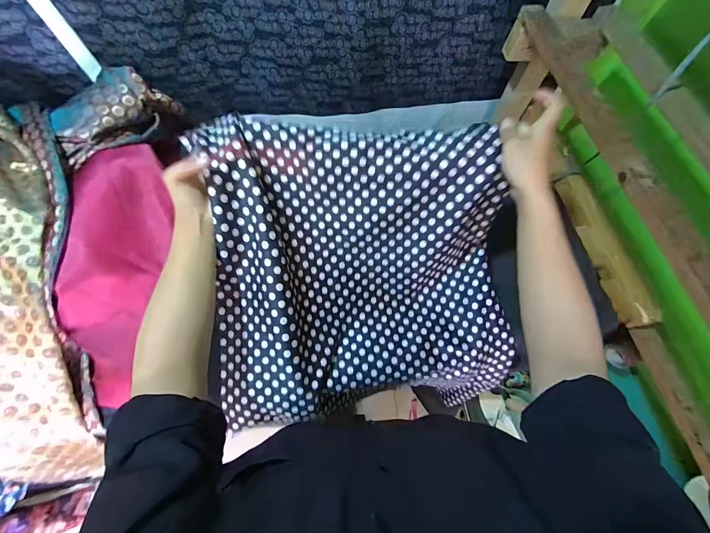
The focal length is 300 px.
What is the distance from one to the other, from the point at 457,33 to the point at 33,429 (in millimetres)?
1027

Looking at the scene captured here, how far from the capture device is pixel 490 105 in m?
0.84

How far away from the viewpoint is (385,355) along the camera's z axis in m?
0.49

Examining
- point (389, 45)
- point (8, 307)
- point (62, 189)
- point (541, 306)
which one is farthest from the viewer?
point (389, 45)

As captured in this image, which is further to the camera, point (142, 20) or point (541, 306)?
point (142, 20)

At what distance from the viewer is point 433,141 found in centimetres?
41.7

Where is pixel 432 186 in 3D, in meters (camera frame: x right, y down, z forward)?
(0.108, -0.111, 0.419)

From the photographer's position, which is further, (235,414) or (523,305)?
(235,414)

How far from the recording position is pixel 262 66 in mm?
654

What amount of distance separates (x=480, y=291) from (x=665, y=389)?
0.39 meters

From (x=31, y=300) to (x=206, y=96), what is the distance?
1.762 ft

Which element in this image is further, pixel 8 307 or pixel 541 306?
pixel 8 307

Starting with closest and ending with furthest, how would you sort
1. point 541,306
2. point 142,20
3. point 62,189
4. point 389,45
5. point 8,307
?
point 541,306, point 8,307, point 62,189, point 142,20, point 389,45

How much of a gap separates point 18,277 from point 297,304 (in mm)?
368

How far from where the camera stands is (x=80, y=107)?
1.656ft

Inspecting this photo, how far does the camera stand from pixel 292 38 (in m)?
0.61

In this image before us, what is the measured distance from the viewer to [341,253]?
0.49 m

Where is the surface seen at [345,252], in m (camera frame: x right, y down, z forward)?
(-0.016, -0.022, 0.495)

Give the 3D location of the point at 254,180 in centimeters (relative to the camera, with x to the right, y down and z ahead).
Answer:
(-13.4, -11.5, 40.2)

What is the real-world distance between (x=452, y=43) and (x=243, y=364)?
2.533ft

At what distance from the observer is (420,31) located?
626 millimetres

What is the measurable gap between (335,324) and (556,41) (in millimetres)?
587

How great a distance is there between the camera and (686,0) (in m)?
0.61
